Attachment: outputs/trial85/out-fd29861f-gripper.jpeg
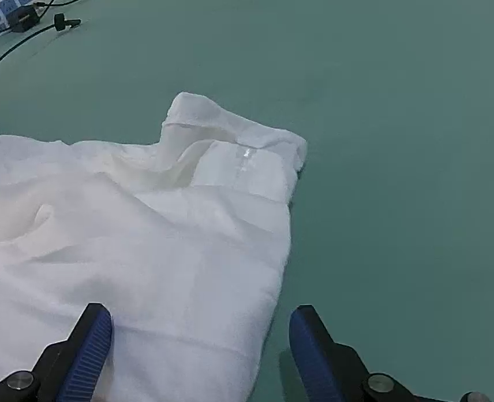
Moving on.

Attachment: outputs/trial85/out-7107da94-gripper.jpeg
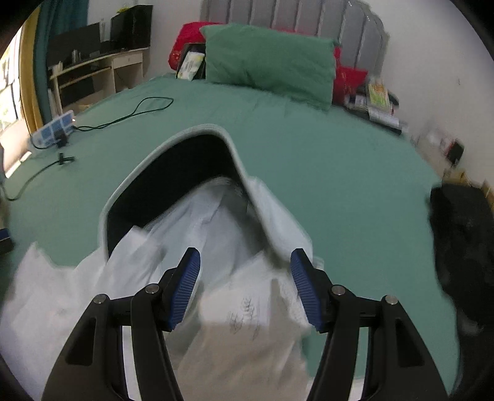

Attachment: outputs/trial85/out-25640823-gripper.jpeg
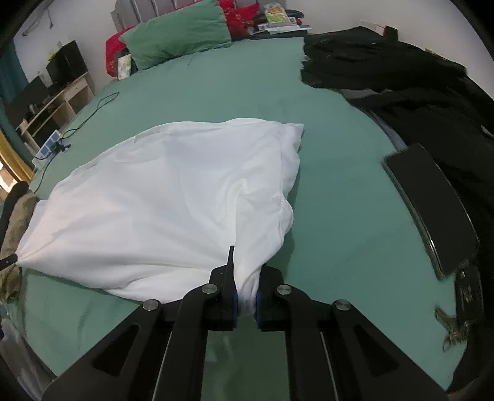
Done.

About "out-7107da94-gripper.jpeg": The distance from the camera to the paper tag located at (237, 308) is 13.7cm.
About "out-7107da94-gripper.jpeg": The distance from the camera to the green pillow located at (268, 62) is 64.1cm.
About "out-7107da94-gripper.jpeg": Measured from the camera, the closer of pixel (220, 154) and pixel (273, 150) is pixel (220, 154).
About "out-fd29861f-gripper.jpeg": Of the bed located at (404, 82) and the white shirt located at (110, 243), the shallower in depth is the white shirt.
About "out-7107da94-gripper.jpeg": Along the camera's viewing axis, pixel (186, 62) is 80.7cm out.
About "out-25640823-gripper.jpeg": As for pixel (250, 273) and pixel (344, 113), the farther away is pixel (344, 113).
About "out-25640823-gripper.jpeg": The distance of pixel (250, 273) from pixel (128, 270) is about 12.2cm.
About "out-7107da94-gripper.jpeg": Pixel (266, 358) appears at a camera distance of 10.9cm.
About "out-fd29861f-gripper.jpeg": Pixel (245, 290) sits 14.2cm from the camera.
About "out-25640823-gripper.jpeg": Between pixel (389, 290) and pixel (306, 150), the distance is 18.5cm.
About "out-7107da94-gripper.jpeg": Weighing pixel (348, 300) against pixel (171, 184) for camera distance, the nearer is pixel (348, 300).
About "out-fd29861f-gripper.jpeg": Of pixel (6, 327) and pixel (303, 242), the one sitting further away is pixel (303, 242).
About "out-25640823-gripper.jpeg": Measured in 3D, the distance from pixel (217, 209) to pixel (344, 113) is 26.8cm.
